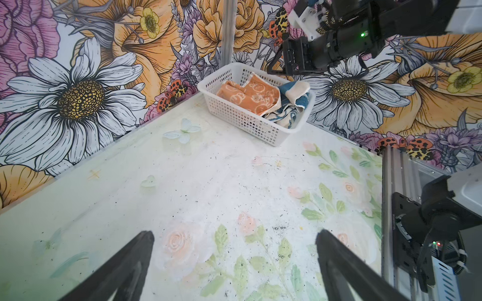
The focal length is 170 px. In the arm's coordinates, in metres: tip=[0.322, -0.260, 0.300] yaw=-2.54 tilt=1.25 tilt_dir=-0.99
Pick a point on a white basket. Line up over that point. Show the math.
White basket: at (272, 133)
Where the gripper would land: (219, 299)
Error right in the picture ≈ 0.133 m
Error up in the picture ≈ 0.344 m
Picture right, in the arm's axes = (cos(yaw), sin(yaw)) = (cos(-2.54), sin(-2.54)) = (-0.824, -0.566)
Picture up, in the arm's axes = (-sin(yaw), cos(yaw)) = (0.566, -0.824)
Move = error right * picture right + error up * picture up = 0.133 * (-0.824, -0.566) + 0.344 * (0.566, -0.824) = (0.085, -0.359) m
Target = tip + move = (0.322, -0.260) + (0.085, -0.359) = (0.407, -0.619) m
Length of the move = sqrt(0.085^2 + (-0.359)^2) = 0.369 m
Lined up before moving (within 0.02 m)? 0.369 >= 0.02, so no
